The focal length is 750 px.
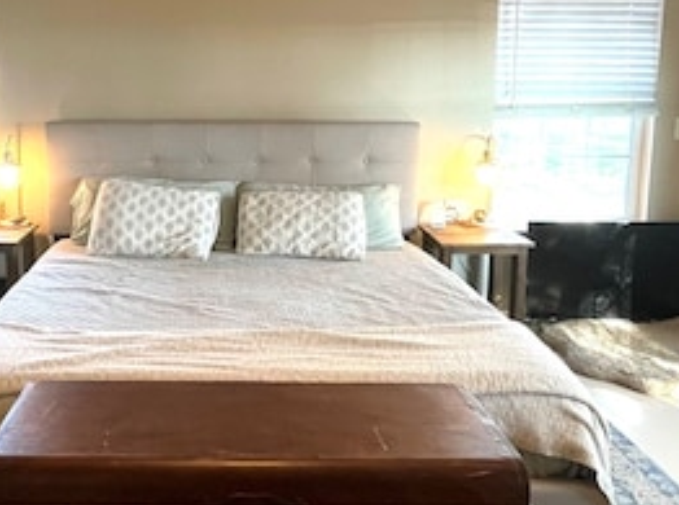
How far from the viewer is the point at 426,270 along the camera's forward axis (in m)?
3.35

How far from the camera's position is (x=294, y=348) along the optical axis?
2325mm

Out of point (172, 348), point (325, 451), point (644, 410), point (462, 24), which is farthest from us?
point (462, 24)

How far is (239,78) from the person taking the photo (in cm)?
401

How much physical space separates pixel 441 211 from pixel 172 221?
1.52 m

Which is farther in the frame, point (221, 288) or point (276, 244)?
point (276, 244)

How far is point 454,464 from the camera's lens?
1.69m

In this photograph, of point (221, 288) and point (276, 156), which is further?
point (276, 156)

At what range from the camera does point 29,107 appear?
3.88 m

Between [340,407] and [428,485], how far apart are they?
1.02 ft

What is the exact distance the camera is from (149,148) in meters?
3.85

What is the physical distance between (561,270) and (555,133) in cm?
77

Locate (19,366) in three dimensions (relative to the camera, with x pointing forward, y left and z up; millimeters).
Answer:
(2039, 906, -316)

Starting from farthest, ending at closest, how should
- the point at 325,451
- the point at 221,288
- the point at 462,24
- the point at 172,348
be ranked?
the point at 462,24 → the point at 221,288 → the point at 172,348 → the point at 325,451

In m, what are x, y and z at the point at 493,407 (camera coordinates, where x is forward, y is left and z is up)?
(2.16, -0.40, -0.41)

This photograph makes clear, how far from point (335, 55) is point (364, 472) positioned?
2.86 meters

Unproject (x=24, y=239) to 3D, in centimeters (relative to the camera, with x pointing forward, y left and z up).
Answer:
(367, 163, 7)

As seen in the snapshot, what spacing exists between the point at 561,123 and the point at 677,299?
45.8 inches

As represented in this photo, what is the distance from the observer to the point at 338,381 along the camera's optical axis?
212cm

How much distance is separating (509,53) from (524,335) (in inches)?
85.4

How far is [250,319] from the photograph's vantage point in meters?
2.61

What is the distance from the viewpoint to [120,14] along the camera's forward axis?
12.6 feet

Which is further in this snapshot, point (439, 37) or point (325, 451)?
point (439, 37)
